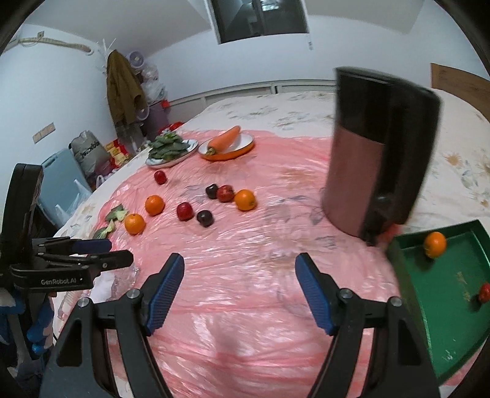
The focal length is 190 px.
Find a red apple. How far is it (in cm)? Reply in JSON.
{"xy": [184, 209], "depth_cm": 32.8}
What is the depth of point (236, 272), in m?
0.229
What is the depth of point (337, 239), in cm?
24.8
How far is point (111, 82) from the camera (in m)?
1.200
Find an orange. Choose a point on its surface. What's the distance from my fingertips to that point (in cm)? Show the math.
Where the fingertips would meet: pixel (241, 257), depth ≈ 12.9 cm
Orange: pixel (245, 202), depth ≈ 31.9 cm
Forward = object depth - fingertip depth = 31.9 - 12.9 = 19.0 cm
Right of the fingertips ≈ 0.9 cm
Down from the fingertips ≈ -4.2 cm
Distance = √(forward² + right² + down²) = √(19.0² + 0.9² + (-4.2)²) = 19.5 cm
